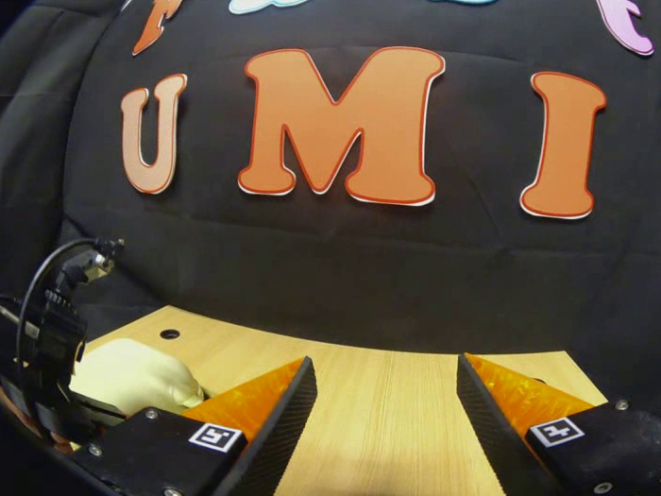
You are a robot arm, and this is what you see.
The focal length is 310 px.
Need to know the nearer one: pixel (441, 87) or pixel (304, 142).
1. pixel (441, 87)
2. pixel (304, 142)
1.
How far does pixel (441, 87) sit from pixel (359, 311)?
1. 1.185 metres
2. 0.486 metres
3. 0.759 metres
2.
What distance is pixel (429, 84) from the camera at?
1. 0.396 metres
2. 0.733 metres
1.
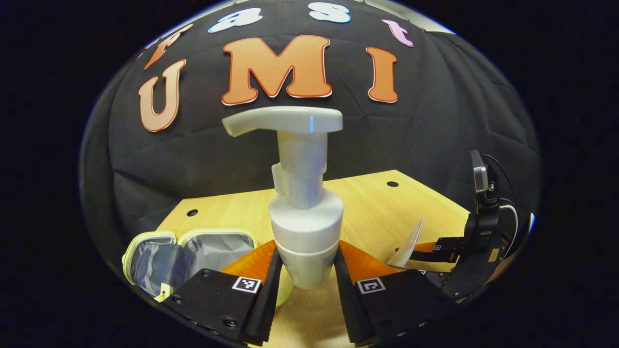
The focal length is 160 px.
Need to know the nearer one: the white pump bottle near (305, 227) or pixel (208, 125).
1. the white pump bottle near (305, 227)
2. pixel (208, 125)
1.
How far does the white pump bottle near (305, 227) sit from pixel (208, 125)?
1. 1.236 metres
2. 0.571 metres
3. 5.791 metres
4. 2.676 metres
2.
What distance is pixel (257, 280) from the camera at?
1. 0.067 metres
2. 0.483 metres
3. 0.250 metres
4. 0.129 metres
1.
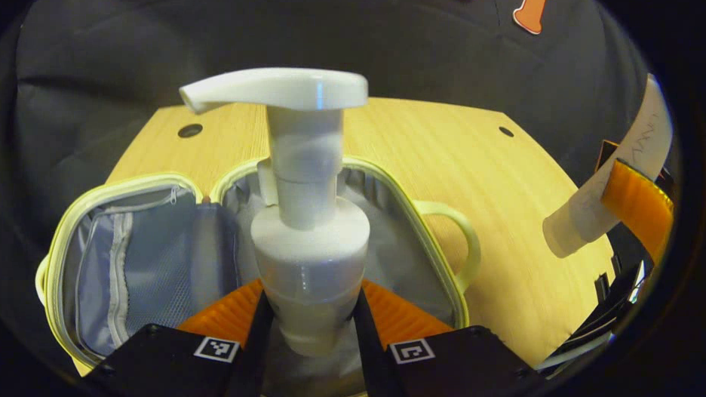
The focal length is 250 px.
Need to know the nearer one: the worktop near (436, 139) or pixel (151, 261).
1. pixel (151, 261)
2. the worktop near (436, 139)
1.
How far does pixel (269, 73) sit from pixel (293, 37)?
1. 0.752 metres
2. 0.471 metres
2.
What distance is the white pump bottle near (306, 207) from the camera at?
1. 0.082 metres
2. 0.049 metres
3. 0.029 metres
1.
